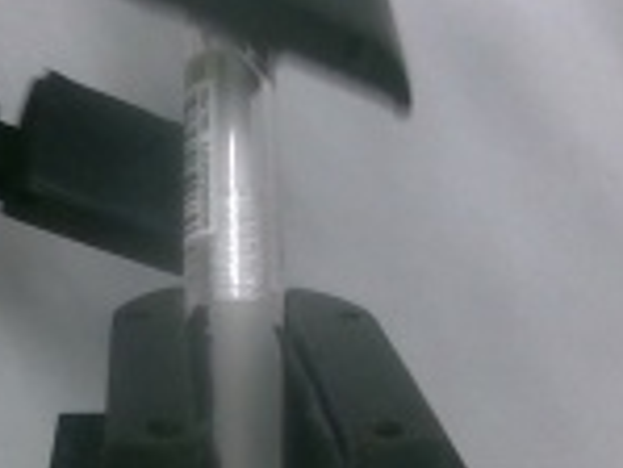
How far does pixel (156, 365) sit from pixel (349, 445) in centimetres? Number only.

2.1

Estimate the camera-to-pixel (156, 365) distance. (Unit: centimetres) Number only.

8.4

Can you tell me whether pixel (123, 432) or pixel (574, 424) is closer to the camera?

pixel (123, 432)

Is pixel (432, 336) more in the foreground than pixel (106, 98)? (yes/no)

no

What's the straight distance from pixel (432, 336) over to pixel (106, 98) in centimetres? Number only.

7.5

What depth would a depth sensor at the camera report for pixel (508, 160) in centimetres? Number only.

18.6

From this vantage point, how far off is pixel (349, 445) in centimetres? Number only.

7.3

